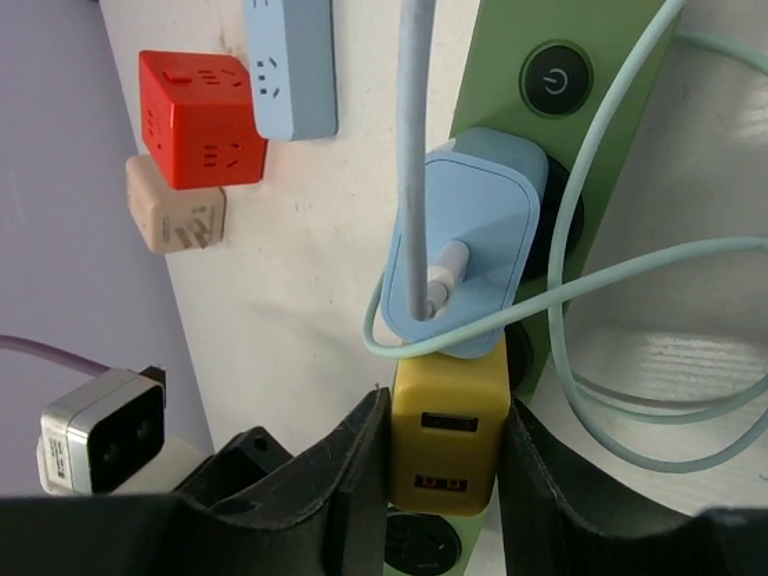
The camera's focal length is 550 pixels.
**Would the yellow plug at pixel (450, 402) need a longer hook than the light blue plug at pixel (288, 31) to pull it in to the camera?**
no

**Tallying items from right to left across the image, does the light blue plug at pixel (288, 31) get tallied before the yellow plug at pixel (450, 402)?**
no

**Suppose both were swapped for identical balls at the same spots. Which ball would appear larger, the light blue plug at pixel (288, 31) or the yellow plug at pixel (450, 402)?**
the yellow plug

